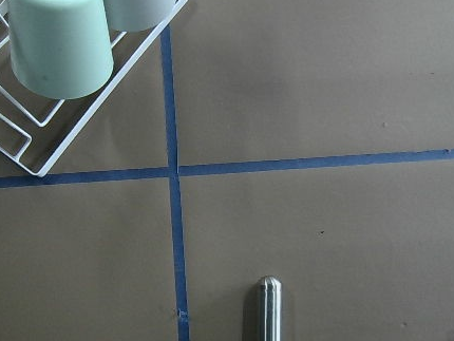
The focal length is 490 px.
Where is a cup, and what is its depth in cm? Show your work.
Pixel: (60, 48)
Endpoints: (10, 28), (106, 23)
Size in the image = √((106 − 10)² + (28 − 23)²) = 96 px
True size ≈ 6.3 cm
Depth = focal length × true size ÷ size in the image = 490 × 6.3 ÷ 96 = 32.2 cm
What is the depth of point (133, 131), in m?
0.462
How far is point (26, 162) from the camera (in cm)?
45.3
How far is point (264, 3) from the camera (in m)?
0.478
